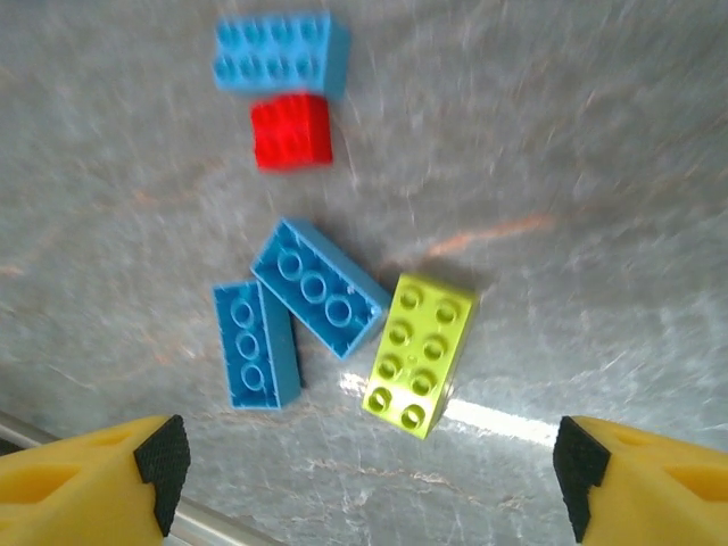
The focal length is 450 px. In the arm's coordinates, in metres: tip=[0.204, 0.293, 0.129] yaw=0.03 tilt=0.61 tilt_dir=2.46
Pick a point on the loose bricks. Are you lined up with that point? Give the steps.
Loose bricks: at (419, 353)
Where the gripper would land if lowered vertically: (489, 335)
Offset right in the image ≈ -0.024 m
Offset up in the image ≈ -0.006 m
Image right, in the arm's axes = (cos(yaw), sin(yaw)) = (cos(0.03), sin(0.03)) = (1.000, 0.030)
Image up, in the arm's axes = (-sin(yaw), cos(yaw)) = (-0.030, 1.000)
Move = offset right × image right + offset up × image up = -0.024 × (1.000, 0.030) + (-0.006) × (-0.030, 1.000) = (-0.024, -0.007) m
Goal = tip + move = (0.204, 0.293) + (-0.024, -0.007) = (0.180, 0.286) m
Distance to move = √((-0.024)² + (-0.007)²) = 0.025 m
Lined up (within 0.02 m)? 0.025 ≥ 0.02, so no
